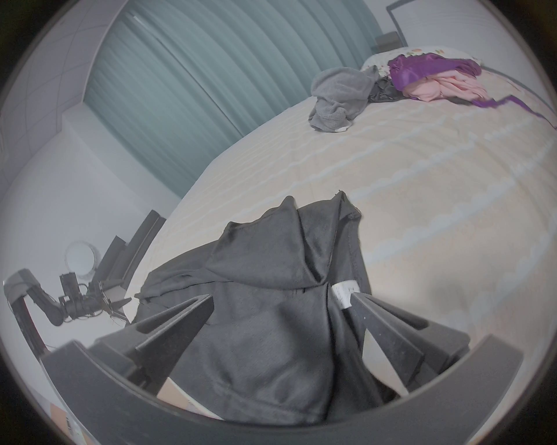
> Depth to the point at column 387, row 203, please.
13.8 centimetres
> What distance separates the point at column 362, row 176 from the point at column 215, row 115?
177.2 centimetres
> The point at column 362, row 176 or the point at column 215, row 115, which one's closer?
the point at column 362, row 176
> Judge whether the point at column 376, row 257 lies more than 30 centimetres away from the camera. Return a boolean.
false
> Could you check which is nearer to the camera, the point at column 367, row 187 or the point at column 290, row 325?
the point at column 290, row 325
